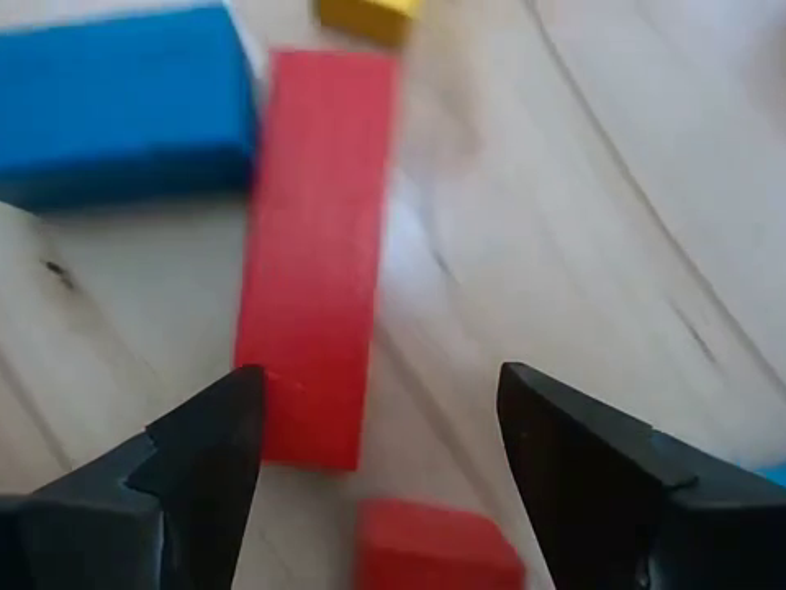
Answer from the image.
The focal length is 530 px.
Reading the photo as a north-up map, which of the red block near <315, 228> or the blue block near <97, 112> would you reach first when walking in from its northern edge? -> The blue block.
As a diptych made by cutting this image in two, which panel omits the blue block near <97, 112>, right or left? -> Right.
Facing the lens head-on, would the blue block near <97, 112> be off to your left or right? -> Right.
